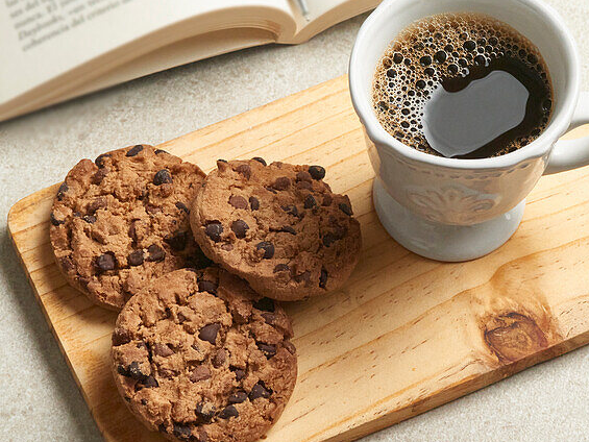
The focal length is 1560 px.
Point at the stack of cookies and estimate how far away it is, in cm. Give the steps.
Pixel: (202, 280)
Endpoints: (154, 147), (254, 438)
Apparent size = sqrt((254 - 154)^2 + (438 - 147)^2) = 308 px
Physical size ≈ 10.3 cm
Distance from the camera = focal length * physical size / apparent size = 1560 * 10.3 / 308 = 52.2 cm
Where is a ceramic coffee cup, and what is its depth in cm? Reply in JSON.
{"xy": [475, 185], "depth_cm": 48.7}
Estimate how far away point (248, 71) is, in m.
0.61
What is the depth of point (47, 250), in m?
0.55
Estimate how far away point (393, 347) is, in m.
0.53
